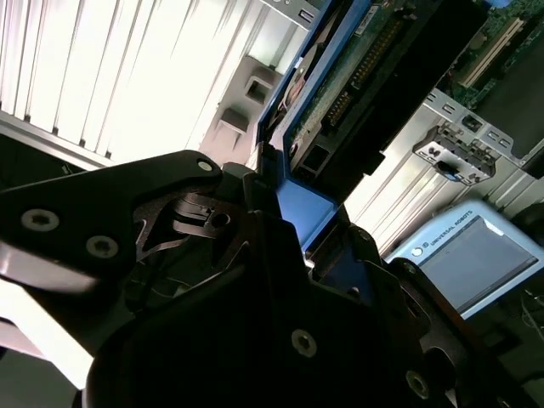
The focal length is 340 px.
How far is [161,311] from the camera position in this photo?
6.6cm

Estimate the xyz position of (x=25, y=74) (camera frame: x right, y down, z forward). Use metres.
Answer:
(-0.332, -0.173, 0.450)

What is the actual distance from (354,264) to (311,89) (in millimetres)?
84

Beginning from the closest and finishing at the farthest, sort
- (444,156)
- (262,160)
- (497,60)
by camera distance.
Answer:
(262,160)
(444,156)
(497,60)

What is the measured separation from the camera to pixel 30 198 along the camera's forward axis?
69 millimetres

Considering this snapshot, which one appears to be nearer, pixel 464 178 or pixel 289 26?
pixel 464 178

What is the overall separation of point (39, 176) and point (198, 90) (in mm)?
1360

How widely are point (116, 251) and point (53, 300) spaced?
0.01 meters

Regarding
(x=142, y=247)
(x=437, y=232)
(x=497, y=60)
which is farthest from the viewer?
(x=437, y=232)

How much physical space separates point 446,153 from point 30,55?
530mm

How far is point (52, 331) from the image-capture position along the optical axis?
0.06 meters

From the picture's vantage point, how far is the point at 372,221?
568 mm

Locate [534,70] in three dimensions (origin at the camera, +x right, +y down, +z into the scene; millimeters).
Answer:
(300, -151, 379)

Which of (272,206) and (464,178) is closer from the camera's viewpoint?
(272,206)

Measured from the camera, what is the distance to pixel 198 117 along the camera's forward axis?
0.48 metres

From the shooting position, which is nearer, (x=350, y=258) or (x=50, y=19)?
(x=350, y=258)

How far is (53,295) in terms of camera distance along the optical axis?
0.07 meters

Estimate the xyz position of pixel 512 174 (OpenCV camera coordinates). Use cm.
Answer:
(37.5, -4.3, 51.7)

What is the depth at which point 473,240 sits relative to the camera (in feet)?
1.79

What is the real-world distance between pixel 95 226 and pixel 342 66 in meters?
0.11

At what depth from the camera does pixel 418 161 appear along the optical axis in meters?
0.51

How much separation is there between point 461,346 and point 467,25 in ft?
0.32

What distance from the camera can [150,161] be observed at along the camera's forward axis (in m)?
0.10
